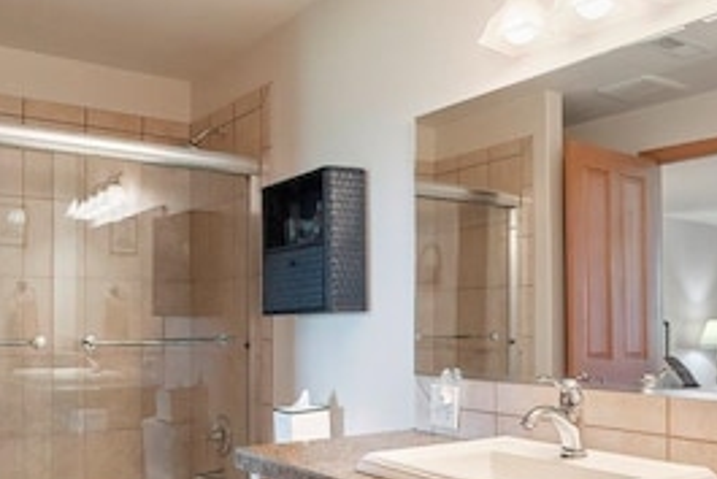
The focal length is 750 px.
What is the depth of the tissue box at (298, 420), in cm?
256.5
